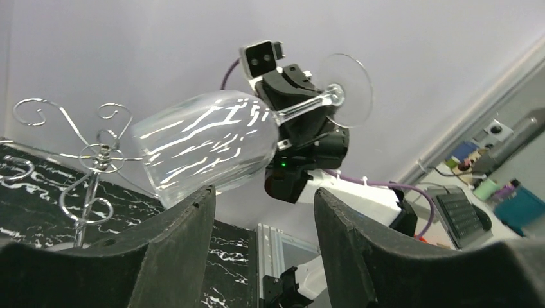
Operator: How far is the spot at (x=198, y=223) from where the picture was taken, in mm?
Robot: 112 mm.
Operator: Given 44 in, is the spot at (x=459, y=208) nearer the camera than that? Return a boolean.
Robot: True
